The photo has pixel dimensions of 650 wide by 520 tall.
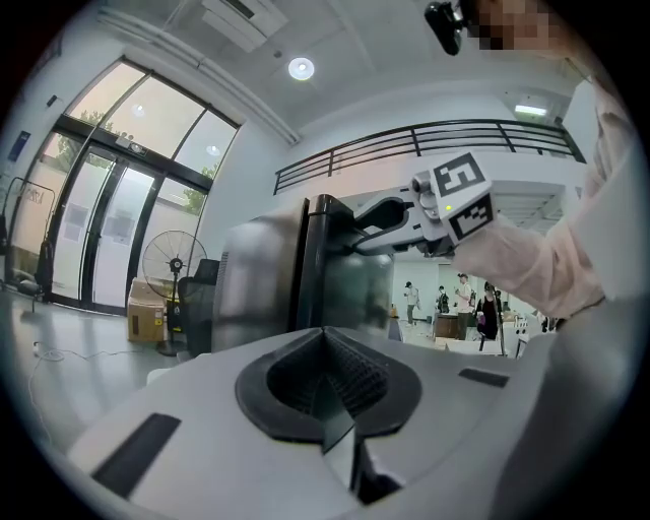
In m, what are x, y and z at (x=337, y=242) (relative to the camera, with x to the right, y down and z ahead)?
(0.020, -0.019, 0.223)

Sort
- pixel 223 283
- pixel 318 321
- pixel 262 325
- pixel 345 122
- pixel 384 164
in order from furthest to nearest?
1. pixel 345 122
2. pixel 384 164
3. pixel 223 283
4. pixel 262 325
5. pixel 318 321

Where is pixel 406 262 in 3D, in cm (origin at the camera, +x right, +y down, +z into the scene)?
(361.2, 31.5, 621.1)

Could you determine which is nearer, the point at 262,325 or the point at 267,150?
the point at 262,325

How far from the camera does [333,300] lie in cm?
21.0

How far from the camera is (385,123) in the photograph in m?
2.394

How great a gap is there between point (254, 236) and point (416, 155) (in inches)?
106.75

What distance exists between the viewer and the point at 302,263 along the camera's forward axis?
0.214 meters

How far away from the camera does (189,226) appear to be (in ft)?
7.672

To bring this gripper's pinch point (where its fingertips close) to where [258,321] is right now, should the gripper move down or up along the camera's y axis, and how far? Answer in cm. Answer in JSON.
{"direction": "down", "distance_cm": 6.0}

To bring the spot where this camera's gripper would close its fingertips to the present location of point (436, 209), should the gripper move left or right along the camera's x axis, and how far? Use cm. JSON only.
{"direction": "right", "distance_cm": 12.8}

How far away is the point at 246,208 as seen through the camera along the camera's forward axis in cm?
313.2

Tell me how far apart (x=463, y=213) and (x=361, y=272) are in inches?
7.29

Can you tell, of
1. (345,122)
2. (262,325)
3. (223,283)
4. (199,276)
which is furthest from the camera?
(345,122)

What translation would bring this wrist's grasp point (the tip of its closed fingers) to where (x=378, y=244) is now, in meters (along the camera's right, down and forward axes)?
(0.066, -0.069, 0.092)

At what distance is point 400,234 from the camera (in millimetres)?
186

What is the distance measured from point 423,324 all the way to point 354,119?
712.8 cm

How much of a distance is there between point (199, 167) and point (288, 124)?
8.821ft

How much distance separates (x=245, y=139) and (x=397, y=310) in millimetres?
7893

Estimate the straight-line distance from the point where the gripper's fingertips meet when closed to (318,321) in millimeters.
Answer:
85

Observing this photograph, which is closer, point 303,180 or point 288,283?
point 288,283

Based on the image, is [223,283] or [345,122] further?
[345,122]

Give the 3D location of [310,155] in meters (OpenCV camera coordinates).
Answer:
(-0.329, -2.386, 3.287)

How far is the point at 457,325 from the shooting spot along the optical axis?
328.7cm

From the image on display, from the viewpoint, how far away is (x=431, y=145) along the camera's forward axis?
1.831m

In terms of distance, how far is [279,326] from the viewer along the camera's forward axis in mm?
204

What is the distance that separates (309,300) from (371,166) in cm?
270.7
